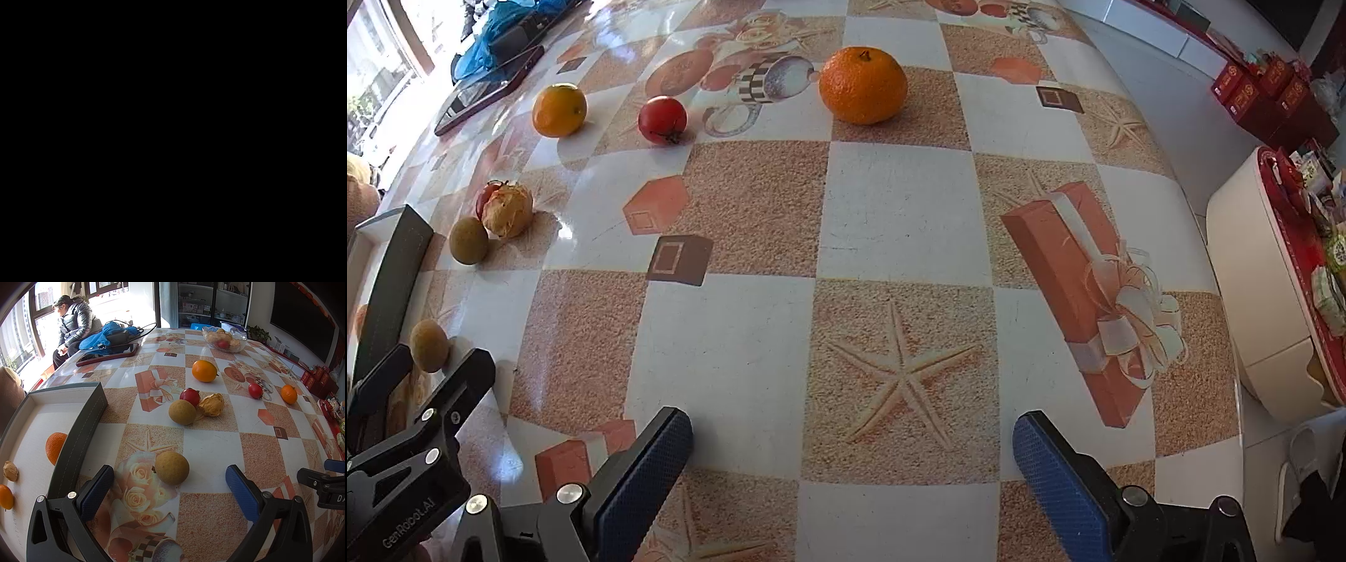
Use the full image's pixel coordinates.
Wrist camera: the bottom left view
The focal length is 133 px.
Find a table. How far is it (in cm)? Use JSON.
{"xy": [211, 450], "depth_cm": 12.3}
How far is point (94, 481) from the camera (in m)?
0.08
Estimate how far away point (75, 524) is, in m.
0.04
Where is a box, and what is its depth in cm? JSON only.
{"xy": [91, 420], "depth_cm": 12.4}
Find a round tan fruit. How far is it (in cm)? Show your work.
Position in the image: (172, 468)
Edges: (158, 476), (186, 459)
Apparent span = sqrt((186 - 158)**2 + (476 - 459)**2) = 33 px
Real span ~ 2.5 cm
Distance from the camera = focal length * real span / apparent span = 133 * 2.5 / 33 = 10.1 cm
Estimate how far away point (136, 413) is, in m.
0.15
